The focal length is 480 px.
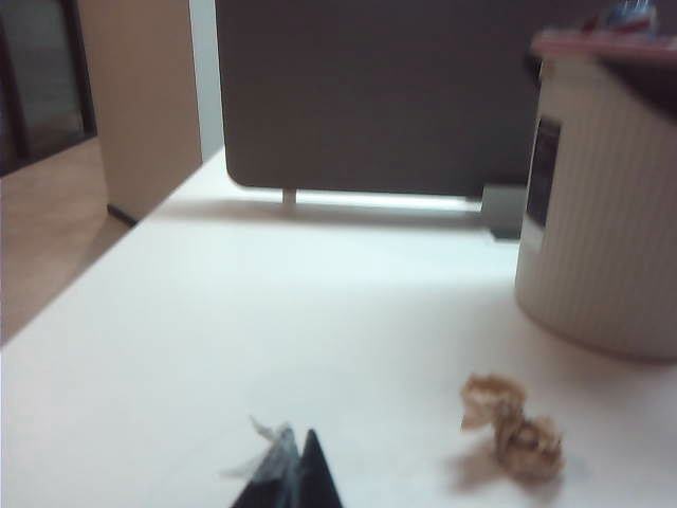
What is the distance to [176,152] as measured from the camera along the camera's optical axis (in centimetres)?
208.1

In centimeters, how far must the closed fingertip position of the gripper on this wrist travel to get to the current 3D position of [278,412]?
28.7

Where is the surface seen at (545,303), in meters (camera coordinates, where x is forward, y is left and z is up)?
(0.480, -0.197, -0.048)

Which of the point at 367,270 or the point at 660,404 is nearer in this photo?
the point at 660,404

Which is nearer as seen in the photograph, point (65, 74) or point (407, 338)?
point (407, 338)

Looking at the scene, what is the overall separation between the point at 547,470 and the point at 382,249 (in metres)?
0.375

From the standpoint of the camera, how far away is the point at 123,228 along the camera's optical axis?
2.652m

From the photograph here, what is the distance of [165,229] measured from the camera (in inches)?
27.06

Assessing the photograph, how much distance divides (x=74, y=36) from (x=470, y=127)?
14.124ft

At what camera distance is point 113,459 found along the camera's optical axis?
0.321 meters

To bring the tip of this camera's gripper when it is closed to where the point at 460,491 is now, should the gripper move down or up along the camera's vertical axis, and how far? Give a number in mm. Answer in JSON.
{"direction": "down", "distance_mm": 114}

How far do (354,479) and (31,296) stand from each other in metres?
2.104

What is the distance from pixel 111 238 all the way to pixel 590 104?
2563 millimetres

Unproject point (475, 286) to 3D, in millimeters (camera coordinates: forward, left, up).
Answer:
(563, -150, -36)

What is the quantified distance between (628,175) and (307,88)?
1.573 feet

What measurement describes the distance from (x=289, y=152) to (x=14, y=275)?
76.88 inches

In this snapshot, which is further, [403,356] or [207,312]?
[207,312]

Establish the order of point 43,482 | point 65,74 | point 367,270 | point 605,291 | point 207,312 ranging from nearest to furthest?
point 43,482, point 605,291, point 207,312, point 367,270, point 65,74

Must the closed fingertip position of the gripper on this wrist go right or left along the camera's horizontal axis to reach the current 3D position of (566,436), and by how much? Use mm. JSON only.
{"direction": "right", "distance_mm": 171}

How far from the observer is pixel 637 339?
43.7 cm

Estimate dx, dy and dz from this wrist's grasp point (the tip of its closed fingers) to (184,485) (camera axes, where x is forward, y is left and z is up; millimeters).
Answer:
(210, 94, -107)

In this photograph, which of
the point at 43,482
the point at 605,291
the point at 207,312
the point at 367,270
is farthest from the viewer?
the point at 367,270

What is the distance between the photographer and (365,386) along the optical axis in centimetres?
39.6

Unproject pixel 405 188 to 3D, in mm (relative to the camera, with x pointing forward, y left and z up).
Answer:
(788, -96, 109)

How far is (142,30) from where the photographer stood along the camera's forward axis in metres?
1.932

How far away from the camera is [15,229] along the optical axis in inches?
101.91

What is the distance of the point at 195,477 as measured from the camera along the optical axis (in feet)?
1.019
